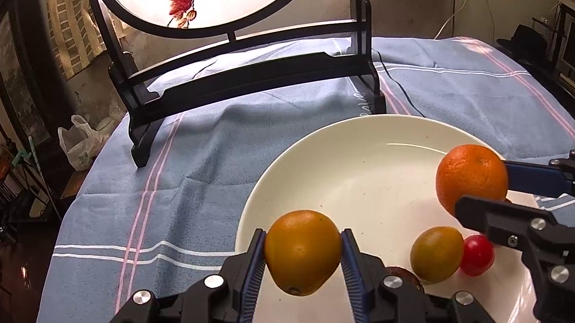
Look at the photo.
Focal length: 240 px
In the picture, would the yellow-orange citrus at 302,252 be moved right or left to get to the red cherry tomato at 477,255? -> Right
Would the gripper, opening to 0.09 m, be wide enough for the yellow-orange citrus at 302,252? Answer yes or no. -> Yes
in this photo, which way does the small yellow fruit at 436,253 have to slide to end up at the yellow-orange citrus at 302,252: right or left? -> Left
